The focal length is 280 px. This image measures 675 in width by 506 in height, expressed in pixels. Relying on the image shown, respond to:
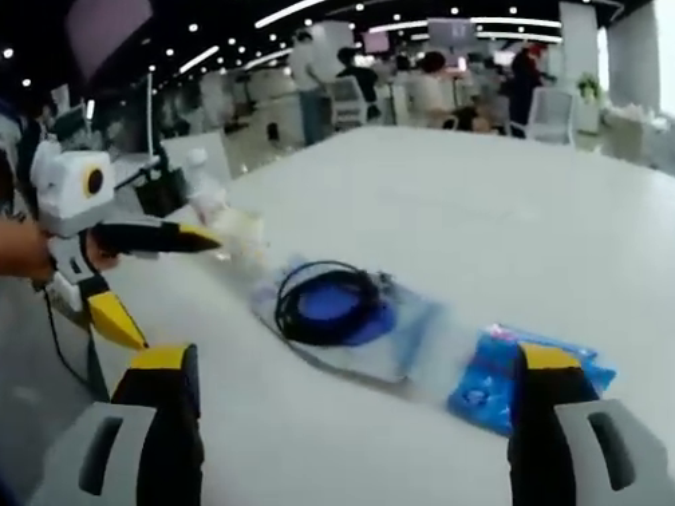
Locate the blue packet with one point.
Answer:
[506, 371]

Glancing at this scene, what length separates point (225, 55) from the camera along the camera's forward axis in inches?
166.35

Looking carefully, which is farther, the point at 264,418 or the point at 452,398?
the point at 264,418

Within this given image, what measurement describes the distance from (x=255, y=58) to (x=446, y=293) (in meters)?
5.871

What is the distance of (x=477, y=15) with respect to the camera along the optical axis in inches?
134.07

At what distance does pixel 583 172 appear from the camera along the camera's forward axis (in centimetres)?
51.2

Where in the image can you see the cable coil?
[331,304]

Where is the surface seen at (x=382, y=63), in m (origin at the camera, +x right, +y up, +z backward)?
(0.561, 2.425, -3.036)

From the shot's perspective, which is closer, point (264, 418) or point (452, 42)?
point (264, 418)

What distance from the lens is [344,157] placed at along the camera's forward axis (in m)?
0.807

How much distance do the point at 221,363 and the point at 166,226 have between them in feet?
0.503

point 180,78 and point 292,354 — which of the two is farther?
point 180,78

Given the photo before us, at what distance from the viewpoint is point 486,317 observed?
0.266 meters

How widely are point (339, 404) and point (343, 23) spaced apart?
20.183ft

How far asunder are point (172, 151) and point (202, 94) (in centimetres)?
375.3

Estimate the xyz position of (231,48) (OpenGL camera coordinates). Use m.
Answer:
(-2.146, 3.886, -4.185)

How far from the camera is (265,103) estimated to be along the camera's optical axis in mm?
4787

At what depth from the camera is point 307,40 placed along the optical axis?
2845 mm

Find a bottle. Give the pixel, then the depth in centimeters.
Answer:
(202, 184), 38.1 centimeters

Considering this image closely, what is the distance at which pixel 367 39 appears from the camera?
9.055 feet
